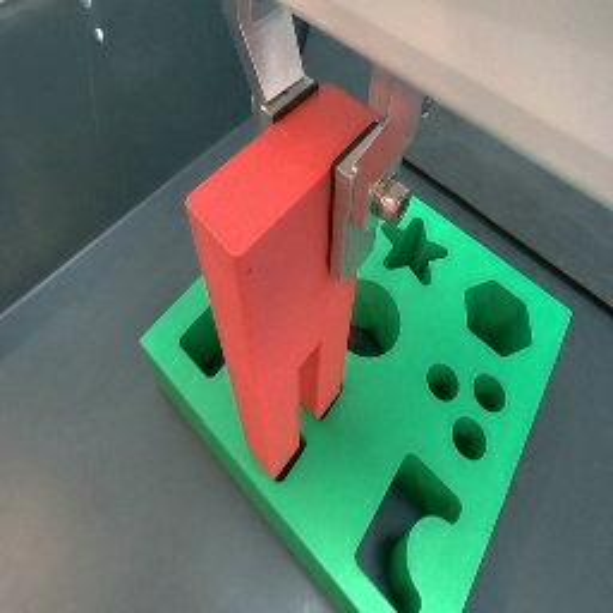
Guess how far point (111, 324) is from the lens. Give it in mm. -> About 319 millimetres
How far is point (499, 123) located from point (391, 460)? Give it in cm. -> About 18.6 centimetres
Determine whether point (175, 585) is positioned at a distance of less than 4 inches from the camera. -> No
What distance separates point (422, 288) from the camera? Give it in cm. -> About 28.6 centimetres
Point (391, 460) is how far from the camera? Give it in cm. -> About 22.7 centimetres
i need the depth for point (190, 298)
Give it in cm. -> About 27.3 centimetres
